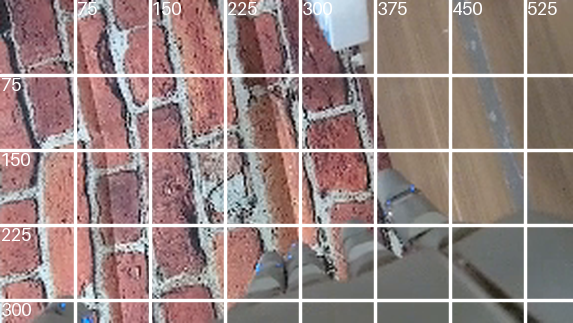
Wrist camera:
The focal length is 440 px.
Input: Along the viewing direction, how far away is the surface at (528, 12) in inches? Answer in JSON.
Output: {"result_in": 7.9}
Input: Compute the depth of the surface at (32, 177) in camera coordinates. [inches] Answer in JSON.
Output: {"result_in": 21.4}
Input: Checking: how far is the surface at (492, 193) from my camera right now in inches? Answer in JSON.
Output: {"result_in": 10.9}
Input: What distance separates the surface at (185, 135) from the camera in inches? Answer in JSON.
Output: {"result_in": 20.9}
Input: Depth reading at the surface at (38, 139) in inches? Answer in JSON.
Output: {"result_in": 21.7}
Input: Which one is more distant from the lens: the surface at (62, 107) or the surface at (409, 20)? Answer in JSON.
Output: {"result": "surface at (62, 107)"}
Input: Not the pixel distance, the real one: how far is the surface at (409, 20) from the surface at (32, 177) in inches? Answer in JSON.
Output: {"result_in": 18.9}
